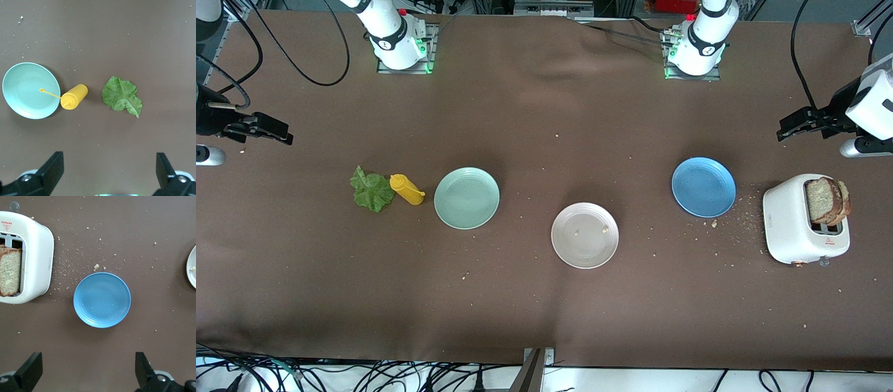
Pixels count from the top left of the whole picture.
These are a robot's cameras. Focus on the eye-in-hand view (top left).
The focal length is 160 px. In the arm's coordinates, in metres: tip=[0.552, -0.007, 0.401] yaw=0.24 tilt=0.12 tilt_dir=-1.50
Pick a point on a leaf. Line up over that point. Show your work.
Leaf: pixel (122, 96)
Spot straight below the gripper: (119, 89)
Offset right in the picture ≈ 0.009 m
Offset up in the picture ≈ -0.024 m
Picture right, in the arm's axes = (cos(yaw), sin(yaw)) = (cos(0.24), sin(0.24)) = (0.971, 0.238)
Picture up, in the arm's axes = (-sin(yaw), cos(yaw)) = (-0.238, 0.971)
Move = offset right × picture right + offset up × picture up = 0.009 × (0.971, 0.238) + (-0.024) × (-0.238, 0.971) = (0.014, -0.021) m
New position = tip + move = (0.552, -0.007) + (0.014, -0.021) = (0.566, -0.028) m
Length of the move = √(0.014² + (-0.021)²) = 0.025 m
Lined up before the move (within 0.02 m)? 0.025 ≥ 0.02, so no
